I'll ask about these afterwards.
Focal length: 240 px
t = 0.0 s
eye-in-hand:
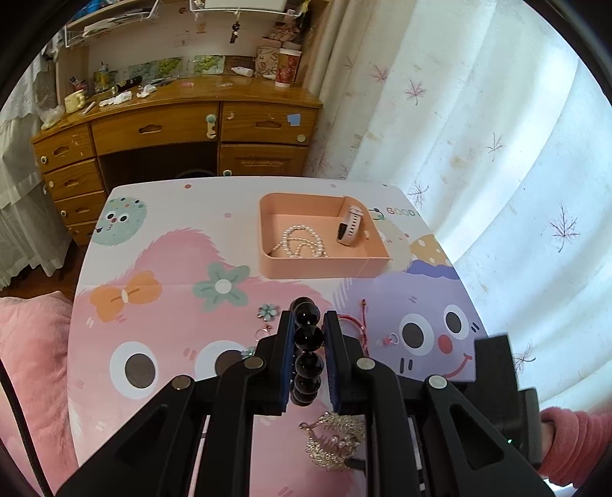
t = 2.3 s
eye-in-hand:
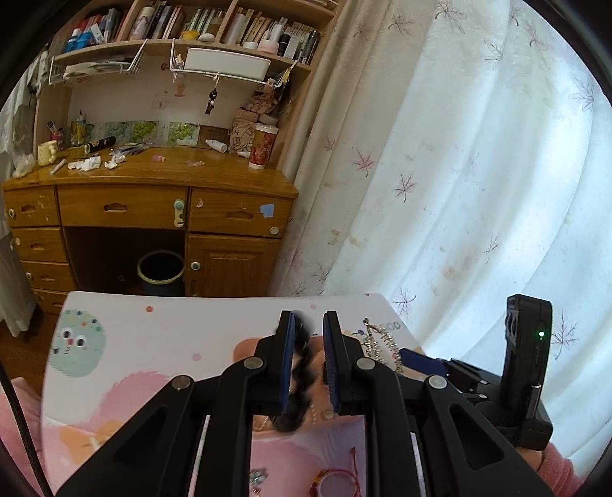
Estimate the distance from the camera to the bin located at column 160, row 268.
97.8 cm
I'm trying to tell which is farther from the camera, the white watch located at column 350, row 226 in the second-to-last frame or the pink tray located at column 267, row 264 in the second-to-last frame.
The white watch
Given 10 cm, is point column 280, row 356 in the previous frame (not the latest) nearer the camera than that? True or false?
True
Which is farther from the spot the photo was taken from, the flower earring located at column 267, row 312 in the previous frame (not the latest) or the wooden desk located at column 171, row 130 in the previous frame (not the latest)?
The wooden desk
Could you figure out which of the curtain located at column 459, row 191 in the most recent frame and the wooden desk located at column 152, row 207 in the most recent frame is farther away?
The wooden desk
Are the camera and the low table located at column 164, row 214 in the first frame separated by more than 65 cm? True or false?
False
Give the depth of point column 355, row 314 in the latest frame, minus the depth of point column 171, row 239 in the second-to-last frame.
15.3 cm
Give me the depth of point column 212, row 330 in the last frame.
32.7 cm
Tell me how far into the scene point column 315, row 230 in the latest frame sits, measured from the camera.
68.9 cm
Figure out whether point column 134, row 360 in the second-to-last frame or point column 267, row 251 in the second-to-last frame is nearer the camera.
Point column 134, row 360 in the second-to-last frame
